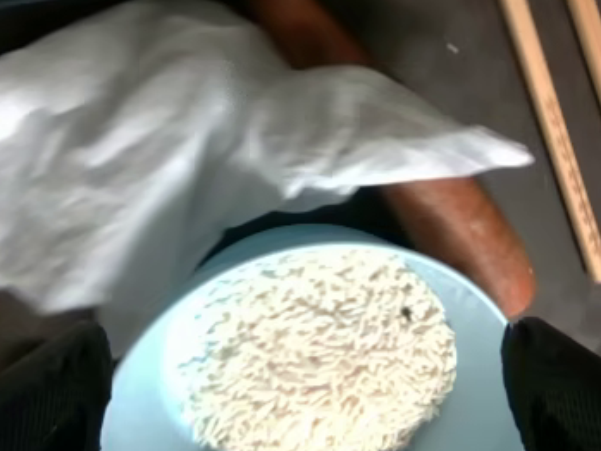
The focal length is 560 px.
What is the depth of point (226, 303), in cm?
17.1
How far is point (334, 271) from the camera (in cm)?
17.1
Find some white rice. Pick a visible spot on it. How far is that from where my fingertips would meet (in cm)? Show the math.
Where the fingertips would meet: pixel (303, 349), depth: about 9.5 cm
White rice: pixel (317, 379), depth: about 17.7 cm
Ahead = object depth - fingertip depth = 17.7 - 9.5 = 8.2 cm
Right of the fingertips: about 0.4 cm
Down from the fingertips: about 3.9 cm
Straight-line distance = sqrt(ahead^2 + right^2 + down^2) = sqrt(8.2^2 + 0.4^2 + 3.9^2) = 9.1 cm
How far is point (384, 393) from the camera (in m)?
0.18
